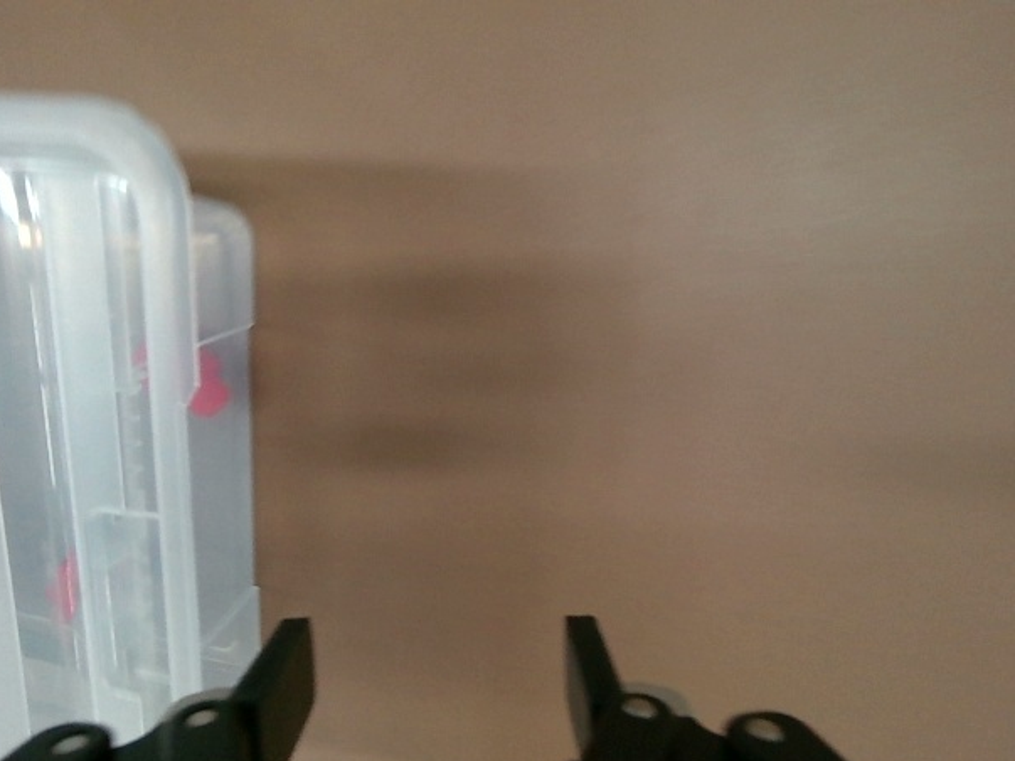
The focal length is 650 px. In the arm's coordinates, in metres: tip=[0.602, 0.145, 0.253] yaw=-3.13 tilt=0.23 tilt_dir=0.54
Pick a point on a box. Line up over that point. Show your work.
Box: pixel (108, 526)
Where the gripper would land: (538, 411)
Gap right in the picture ≈ -0.185 m
Gap up in the picture ≈ -0.024 m
Picture right, in the arm's axes = (cos(yaw), sin(yaw)) = (cos(-3.13), sin(-3.13)) = (-1.000, -0.012)
Picture up, in the arm's axes = (-sin(yaw), cos(yaw)) = (0.012, -1.000)
Move = gap right · picture right + gap up · picture up = -0.185 · (-1.000, -0.012) + (-0.024) · (0.012, -1.000) = (0.185, 0.026) m
Target = tip + move = (0.602, 0.145) + (0.185, 0.026) = (0.787, 0.171) m
Length of the move = √(0.185² + 0.026²) = 0.187 m
Lined up to begin with (within 0.02 m)? 0.187 ≥ 0.02, so no
